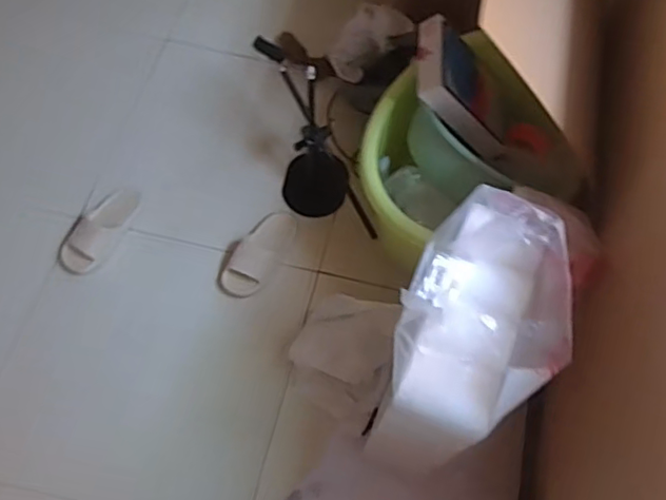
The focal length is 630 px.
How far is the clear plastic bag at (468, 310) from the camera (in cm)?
85.6
